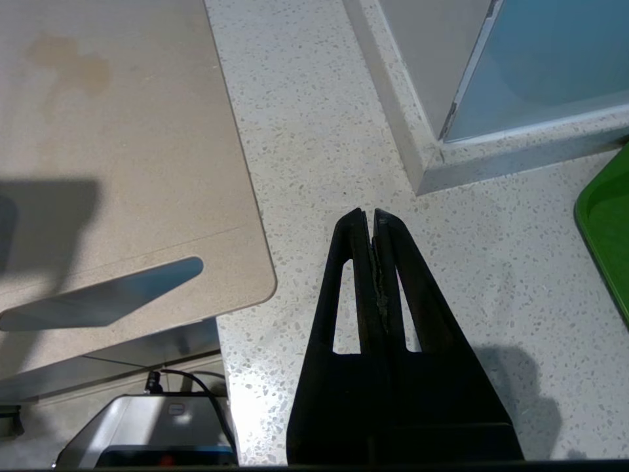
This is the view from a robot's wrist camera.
Not the pixel distance, the real one: how far is the spot at pixel <416, 155> from the spot at pixel <63, 330>?
a) 0.289 m b) 0.415 m c) 0.858 m d) 0.597 m
Answer:
a) 0.289 m
Which is nearer to the camera, would you say: the spot at pixel <416, 155> or the spot at pixel <5, 58>?
a) the spot at pixel <5, 58> b) the spot at pixel <416, 155>
Answer:
b) the spot at pixel <416, 155>
Compute the norm of the vector from the spot at pixel <592, 396> to the spot at pixel <282, 395>.
a) 0.212 m b) 0.311 m
Answer:
a) 0.212 m
Along the viewing direction, how far away is the spot at pixel <592, 396>?
a) 0.082 m b) 0.275 m c) 0.150 m
Answer:
b) 0.275 m
How far does the spot at pixel <265, 151> sit from the spot at pixel <379, 147>?
a) 0.149 m b) 0.096 m c) 0.040 m d) 0.062 m
Answer:
b) 0.096 m
